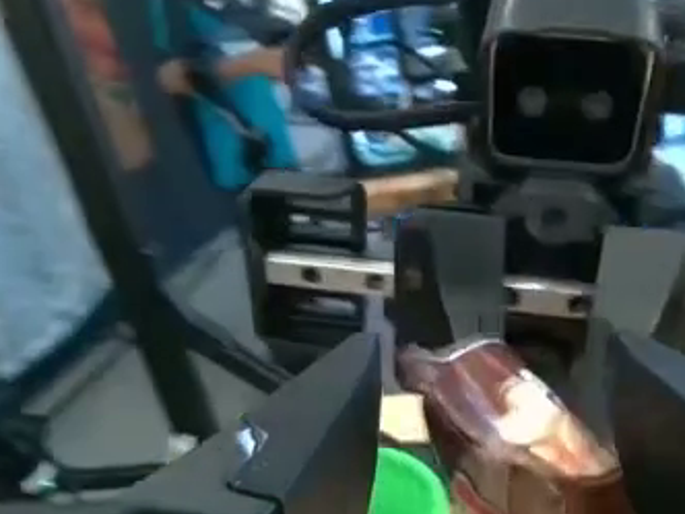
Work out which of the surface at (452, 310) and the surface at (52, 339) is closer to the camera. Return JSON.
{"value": "surface at (452, 310)"}
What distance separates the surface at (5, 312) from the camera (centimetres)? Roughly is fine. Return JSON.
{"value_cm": 292}
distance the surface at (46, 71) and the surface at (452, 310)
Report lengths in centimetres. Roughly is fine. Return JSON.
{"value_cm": 47}
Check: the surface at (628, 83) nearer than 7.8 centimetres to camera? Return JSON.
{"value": false}
